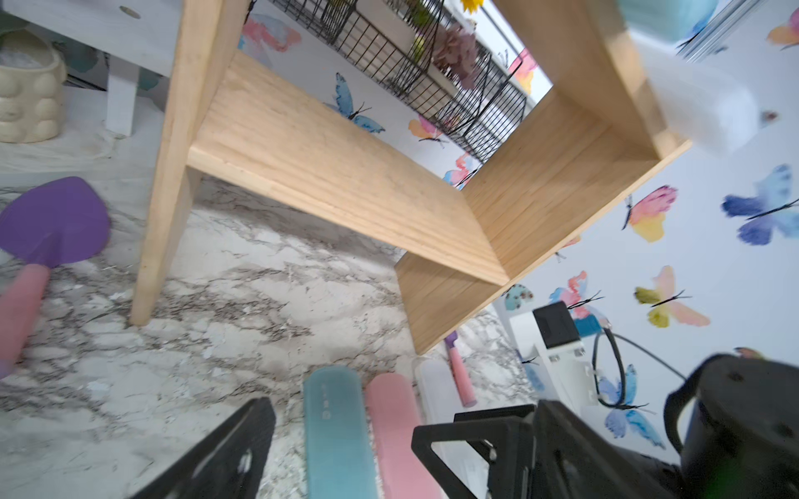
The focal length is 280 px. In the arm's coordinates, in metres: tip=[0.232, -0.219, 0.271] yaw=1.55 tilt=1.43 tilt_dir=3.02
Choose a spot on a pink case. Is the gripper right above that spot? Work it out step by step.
Pink case: pixel (409, 482)
Going straight down, the gripper lands: below the image
Gap right in the image ≈ 0.198 m
Gap up in the image ≈ 0.072 m
Image right, in the arm's axes = (cos(yaw), sin(yaw)) = (cos(1.55), sin(1.55)) = (0.021, 1.000)
Image up, in the arm's axes = (-sin(yaw), cos(yaw)) = (-1.000, 0.021)
Move = gap right × image right + gap up × image up = 0.198 × (0.021, 1.000) + 0.072 × (-1.000, 0.021) = (-0.068, 0.200) m
Target = tip + move = (0.232, -0.219) + (-0.068, 0.200) = (0.164, -0.019) m
Length of the move = √((-0.068)² + 0.200²) = 0.211 m
Lined up (within 0.02 m)? 0.211 ≥ 0.02, so no
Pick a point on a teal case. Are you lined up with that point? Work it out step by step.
Teal case: pixel (339, 456)
Going straight down, the gripper lands: below the image
Gap right in the image ≈ 0.101 m
Gap up in the image ≈ 0.079 m
Image right, in the arm's axes = (cos(yaw), sin(yaw)) = (cos(1.55), sin(1.55)) = (0.021, 1.000)
Image up, in the arm's axes = (-sin(yaw), cos(yaw)) = (-1.000, 0.021)
Move = gap right × image right + gap up × image up = 0.101 × (0.021, 1.000) + 0.079 × (-1.000, 0.021) = (-0.077, 0.103) m
Target = tip + move = (0.232, -0.219) + (-0.077, 0.103) = (0.155, -0.116) m
Length of the move = √((-0.077)² + 0.103²) = 0.129 m
Lined up (within 0.02 m)? 0.129 ≥ 0.02, so no
